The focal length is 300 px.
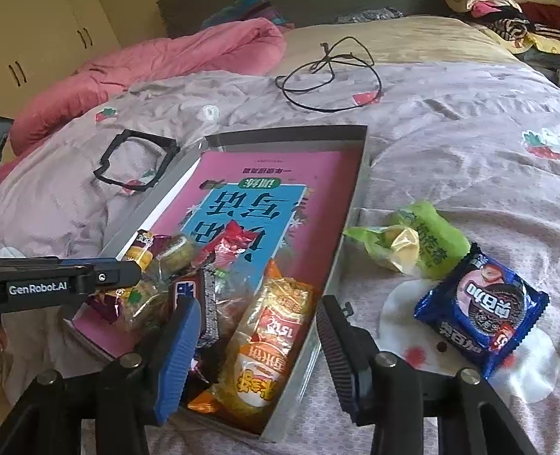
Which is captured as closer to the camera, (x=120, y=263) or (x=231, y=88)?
(x=120, y=263)

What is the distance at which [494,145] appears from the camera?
255 mm

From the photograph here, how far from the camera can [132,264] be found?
19.1cm

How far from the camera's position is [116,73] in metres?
0.737

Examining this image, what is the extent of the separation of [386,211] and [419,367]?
0.135m

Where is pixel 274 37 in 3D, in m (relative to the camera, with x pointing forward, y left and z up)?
(0.867, 0.008, 0.653)

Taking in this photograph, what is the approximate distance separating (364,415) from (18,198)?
509 millimetres

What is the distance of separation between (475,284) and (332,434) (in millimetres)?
120

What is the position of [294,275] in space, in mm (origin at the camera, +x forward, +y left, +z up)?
(219, -11, -36)

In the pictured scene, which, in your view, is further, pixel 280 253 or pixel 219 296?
pixel 280 253

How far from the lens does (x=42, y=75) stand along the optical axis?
154.4 centimetres

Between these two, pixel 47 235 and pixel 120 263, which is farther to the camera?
pixel 47 235

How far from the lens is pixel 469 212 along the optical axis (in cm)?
19.8

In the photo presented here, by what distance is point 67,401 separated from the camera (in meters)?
0.054

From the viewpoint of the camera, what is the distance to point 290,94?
521 millimetres

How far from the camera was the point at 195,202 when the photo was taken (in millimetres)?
328

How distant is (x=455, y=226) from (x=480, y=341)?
3.85 inches

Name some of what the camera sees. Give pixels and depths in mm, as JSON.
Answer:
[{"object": "green packet", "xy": [424, 246], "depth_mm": 199}, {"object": "orange packet", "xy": [269, 337], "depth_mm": 152}, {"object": "blue cookie packet", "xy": [482, 309], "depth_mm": 140}]
